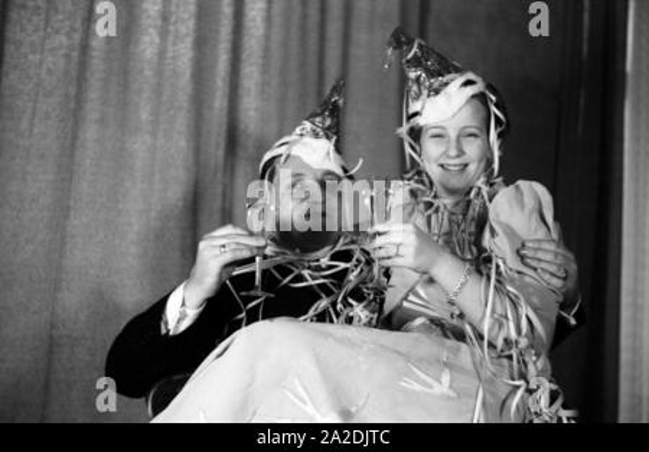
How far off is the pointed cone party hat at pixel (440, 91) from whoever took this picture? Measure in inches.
roughly 116.0 in
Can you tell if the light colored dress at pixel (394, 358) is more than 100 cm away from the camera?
yes
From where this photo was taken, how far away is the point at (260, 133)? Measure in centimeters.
roughly 359.1 cm
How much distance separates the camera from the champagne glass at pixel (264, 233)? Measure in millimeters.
roughly 2649 mm
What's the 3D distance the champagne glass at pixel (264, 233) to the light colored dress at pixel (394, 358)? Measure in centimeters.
roughly 44.4 cm
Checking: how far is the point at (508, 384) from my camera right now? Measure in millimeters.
roughly 2492 mm
